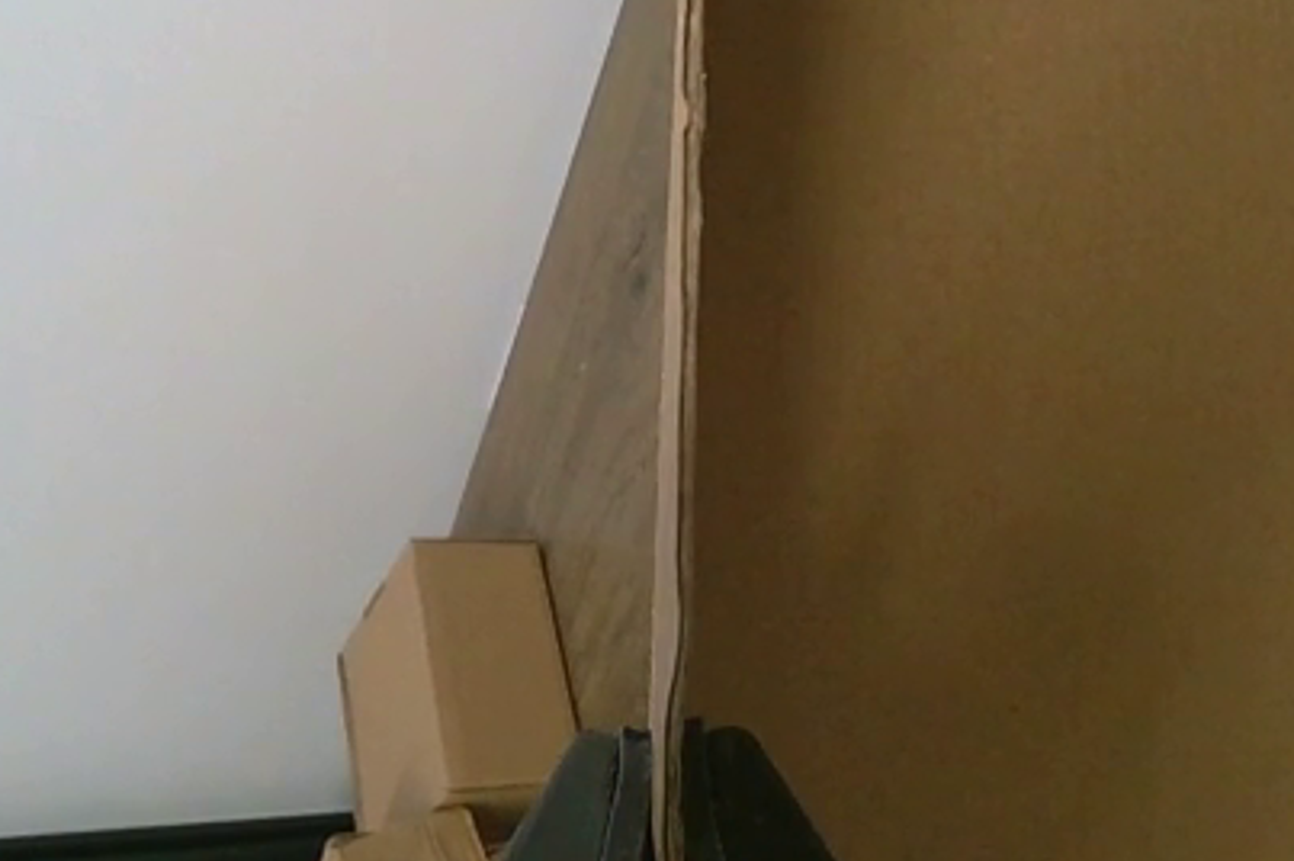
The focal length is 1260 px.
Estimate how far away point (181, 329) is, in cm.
57.8
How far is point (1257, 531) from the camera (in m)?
0.168
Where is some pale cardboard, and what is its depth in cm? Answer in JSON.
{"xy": [1119, 515], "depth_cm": 15.7}
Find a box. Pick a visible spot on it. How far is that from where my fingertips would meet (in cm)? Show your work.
Where the fingertips would meet: pixel (666, 800), depth: about 9.5 cm
Box: pixel (447, 666), depth: about 50.6 cm
Ahead = object depth - fingertip depth = 50.6 - 9.5 = 41.1 cm
Right of the fingertips: about -8.5 cm
Down from the fingertips: about 9.6 cm
Straight-line distance = sqrt(ahead^2 + right^2 + down^2) = sqrt(41.1^2 + (-8.5)^2 + 9.6^2) = 43.1 cm
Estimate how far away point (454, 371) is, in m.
0.650
